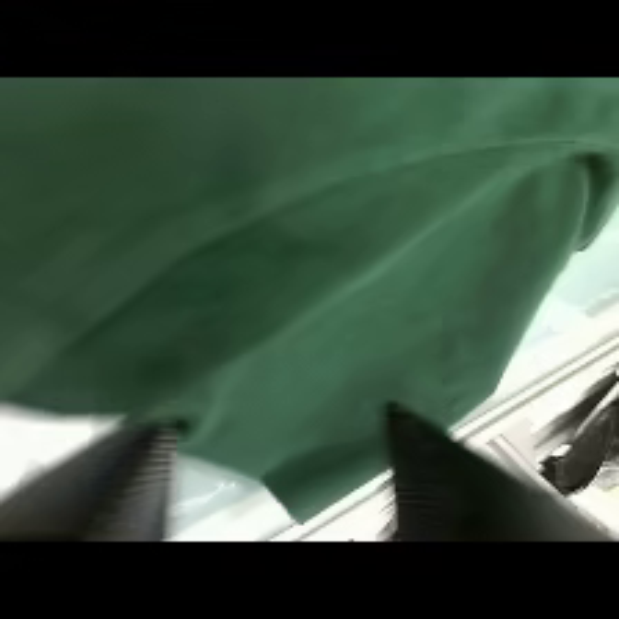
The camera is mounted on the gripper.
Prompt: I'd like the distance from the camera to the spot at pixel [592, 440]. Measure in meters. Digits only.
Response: 0.543

